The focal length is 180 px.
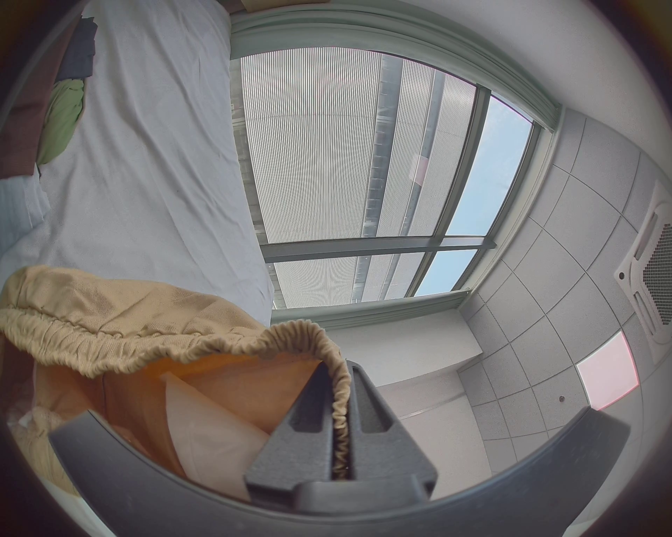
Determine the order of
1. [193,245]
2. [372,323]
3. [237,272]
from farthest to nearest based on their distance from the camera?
[372,323] > [237,272] > [193,245]

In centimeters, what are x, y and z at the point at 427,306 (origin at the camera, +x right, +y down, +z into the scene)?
(120.9, 50.4, 223.4)

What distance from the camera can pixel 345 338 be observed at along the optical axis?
2136 mm

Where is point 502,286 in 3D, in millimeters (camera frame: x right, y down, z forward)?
(2006, 216, 1695)

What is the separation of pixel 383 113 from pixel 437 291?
2.292 metres

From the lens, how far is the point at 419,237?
1.693 meters

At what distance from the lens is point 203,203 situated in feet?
1.729

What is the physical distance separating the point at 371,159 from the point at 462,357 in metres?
2.544

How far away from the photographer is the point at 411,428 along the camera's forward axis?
1758 mm

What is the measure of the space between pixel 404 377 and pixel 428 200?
6.219 feet

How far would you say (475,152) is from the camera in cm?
105.8

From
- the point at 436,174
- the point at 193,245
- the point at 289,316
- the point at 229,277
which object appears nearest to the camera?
the point at 193,245

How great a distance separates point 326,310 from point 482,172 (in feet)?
6.824

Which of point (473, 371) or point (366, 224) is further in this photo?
point (473, 371)

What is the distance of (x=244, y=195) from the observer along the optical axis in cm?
96.3

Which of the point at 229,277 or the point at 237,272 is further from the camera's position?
the point at 237,272

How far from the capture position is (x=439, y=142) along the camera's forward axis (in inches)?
41.92

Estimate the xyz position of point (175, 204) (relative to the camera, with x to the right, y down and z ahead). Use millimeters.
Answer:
(-442, -177, 382)

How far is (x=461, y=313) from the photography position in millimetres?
2419

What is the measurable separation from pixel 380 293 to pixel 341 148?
1603 mm

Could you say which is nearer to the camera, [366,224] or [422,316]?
[366,224]

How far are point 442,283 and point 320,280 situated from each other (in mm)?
1686

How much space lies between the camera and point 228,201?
29.43 inches
